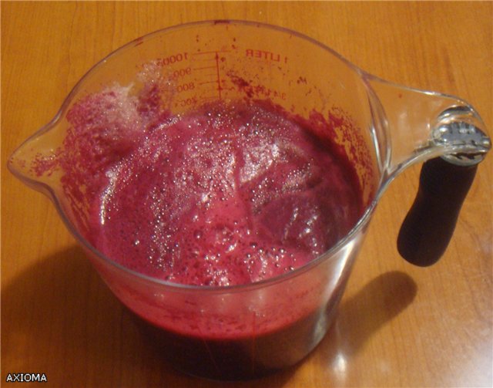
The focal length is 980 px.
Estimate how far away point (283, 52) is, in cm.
51.3
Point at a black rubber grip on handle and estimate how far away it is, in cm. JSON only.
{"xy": [434, 211], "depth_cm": 47.7}
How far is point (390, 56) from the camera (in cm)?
62.8
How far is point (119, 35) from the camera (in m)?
0.65
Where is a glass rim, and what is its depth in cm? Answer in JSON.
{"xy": [162, 281], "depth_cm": 40.5}
